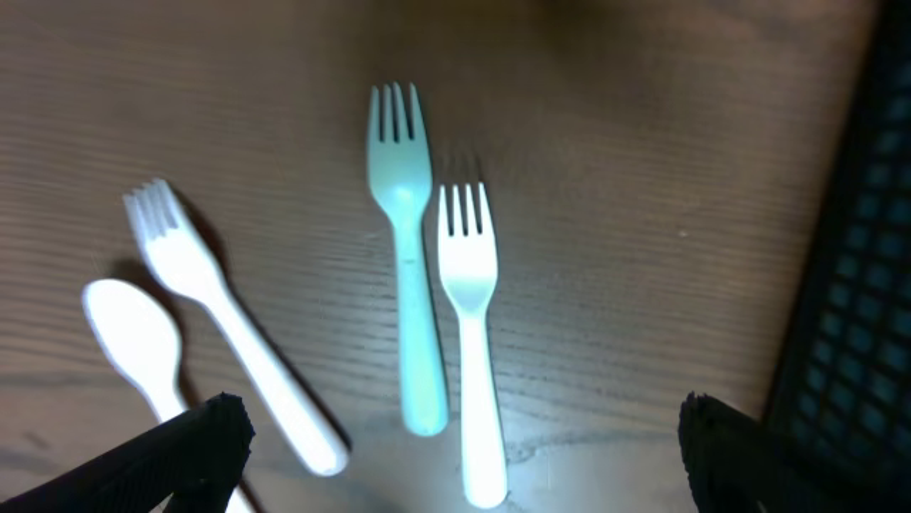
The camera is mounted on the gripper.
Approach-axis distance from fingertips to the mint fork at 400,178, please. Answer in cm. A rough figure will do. 12 cm
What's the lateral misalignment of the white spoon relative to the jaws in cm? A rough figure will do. 15 cm left
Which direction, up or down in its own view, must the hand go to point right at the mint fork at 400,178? Up
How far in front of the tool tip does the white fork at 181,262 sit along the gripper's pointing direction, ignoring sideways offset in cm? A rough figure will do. 11 cm
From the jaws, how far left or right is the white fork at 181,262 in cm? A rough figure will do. 12 cm left
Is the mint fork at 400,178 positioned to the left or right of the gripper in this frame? Left
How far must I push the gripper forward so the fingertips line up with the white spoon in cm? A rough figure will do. 10 cm
